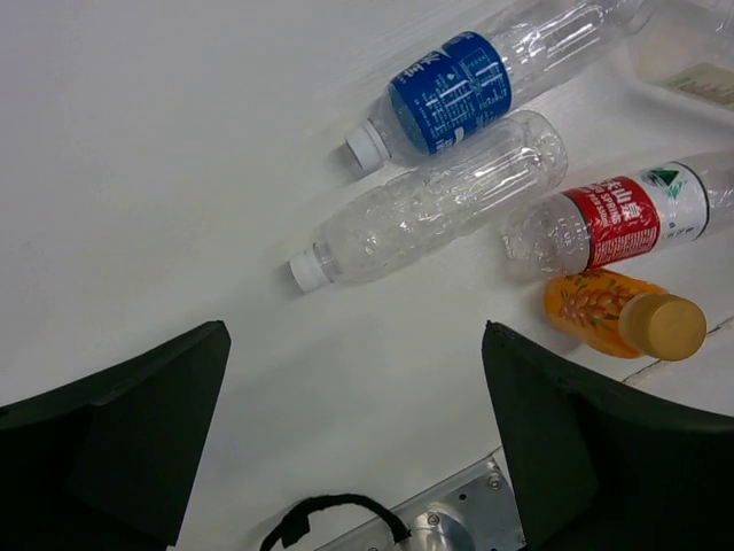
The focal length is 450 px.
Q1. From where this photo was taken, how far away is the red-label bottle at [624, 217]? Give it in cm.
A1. 31.1 centimetres.

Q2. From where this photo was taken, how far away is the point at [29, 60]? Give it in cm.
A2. 33.4 centimetres.

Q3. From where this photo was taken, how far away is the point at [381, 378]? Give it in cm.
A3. 37.5 centimetres.

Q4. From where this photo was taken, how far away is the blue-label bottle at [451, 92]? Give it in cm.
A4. 29.6 centimetres.

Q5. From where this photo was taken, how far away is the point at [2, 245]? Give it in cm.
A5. 34.7 centimetres.

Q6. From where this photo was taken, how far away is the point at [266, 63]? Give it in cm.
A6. 34.2 centimetres.

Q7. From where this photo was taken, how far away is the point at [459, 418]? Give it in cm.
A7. 38.3 centimetres.

